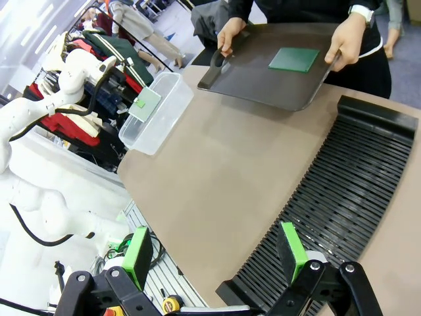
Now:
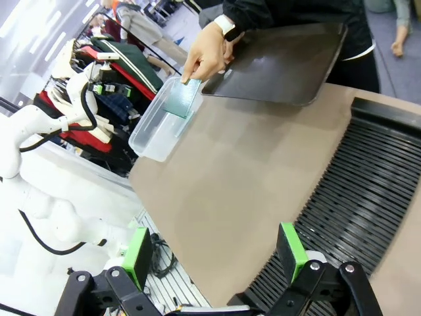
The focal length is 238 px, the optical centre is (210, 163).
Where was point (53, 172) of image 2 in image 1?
[41, 164]
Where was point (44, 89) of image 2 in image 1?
[34, 82]
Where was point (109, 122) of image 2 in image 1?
[98, 116]
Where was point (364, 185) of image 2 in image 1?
[348, 178]
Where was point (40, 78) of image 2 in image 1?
[30, 71]
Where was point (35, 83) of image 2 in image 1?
[25, 75]
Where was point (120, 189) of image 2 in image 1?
[107, 183]
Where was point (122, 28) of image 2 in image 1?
[113, 22]
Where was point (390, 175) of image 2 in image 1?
[374, 169]
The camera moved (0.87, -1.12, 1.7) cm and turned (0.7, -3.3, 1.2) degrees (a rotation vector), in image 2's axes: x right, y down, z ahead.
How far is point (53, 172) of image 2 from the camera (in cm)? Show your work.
In image 1: (41, 164)
Lens distortion: too large to triangulate
Depth ≈ 163.6 cm
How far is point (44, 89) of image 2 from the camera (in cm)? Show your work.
In image 1: (34, 82)
Lens distortion: too large to triangulate
Depth ≈ 157.5 cm
